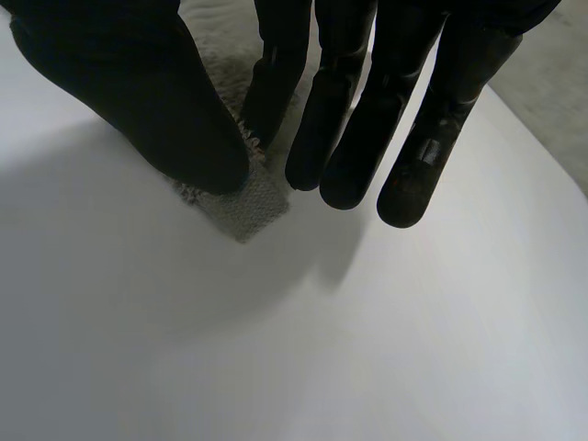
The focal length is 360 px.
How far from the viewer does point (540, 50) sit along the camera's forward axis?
19.14 inches

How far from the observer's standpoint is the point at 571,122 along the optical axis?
1.652ft

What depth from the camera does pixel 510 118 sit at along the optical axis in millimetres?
490

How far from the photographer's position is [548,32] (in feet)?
1.555

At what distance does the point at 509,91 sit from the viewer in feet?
1.714

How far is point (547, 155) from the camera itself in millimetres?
508

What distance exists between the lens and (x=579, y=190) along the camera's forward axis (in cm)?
51.1

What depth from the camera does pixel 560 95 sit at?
0.496 meters

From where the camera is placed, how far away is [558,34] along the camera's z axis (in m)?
0.470
